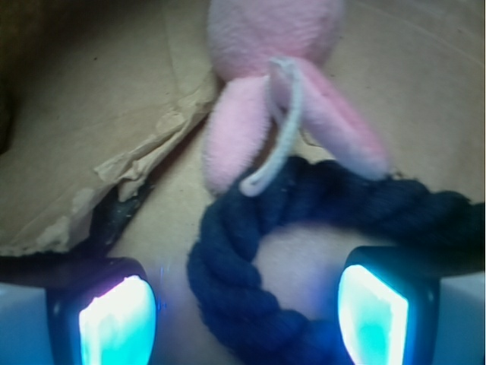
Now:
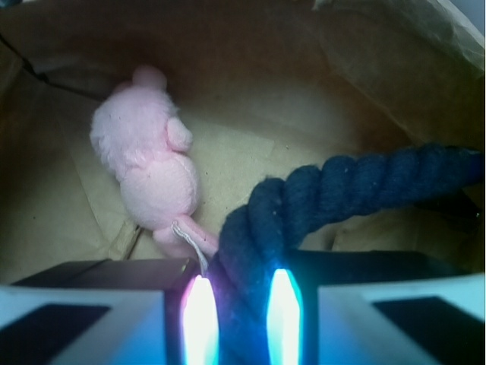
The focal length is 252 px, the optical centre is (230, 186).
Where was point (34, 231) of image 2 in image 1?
[90, 74]
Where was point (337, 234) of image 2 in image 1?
out of view
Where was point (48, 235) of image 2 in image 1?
[106, 80]
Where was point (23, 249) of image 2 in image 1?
[70, 94]
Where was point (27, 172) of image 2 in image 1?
[102, 13]
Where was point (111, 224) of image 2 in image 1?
[192, 75]
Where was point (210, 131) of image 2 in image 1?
out of view
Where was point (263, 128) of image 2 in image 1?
out of view
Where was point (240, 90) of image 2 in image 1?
out of view
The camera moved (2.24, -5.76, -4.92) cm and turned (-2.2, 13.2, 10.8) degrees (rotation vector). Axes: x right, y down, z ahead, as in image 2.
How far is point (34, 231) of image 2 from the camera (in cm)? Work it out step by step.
Same point in image 1: (90, 74)
Lens distortion: too large to triangulate
Depth by eye ≈ 12.6 cm
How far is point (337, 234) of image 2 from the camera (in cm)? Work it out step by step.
Same point in image 1: out of view, so can't triangulate
Depth by eye ≈ 14.6 cm
